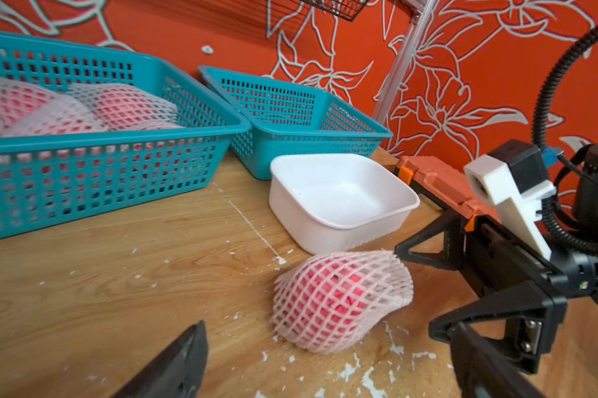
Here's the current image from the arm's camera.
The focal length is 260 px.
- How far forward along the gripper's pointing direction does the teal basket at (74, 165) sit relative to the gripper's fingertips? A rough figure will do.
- 15 cm.
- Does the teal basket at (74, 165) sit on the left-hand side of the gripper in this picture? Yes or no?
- Yes.
